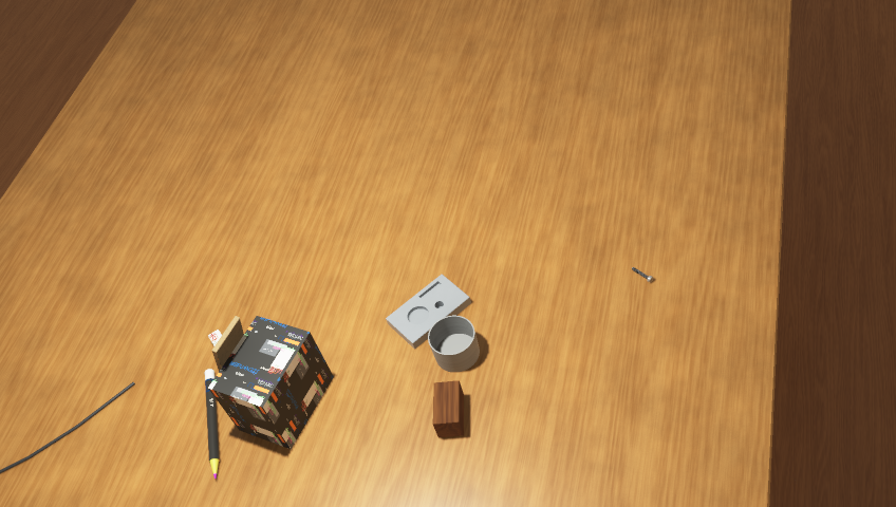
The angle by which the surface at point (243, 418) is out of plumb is 0°.
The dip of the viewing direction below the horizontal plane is 49°.
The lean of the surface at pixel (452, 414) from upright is 88°.
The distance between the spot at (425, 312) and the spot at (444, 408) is 14 cm.
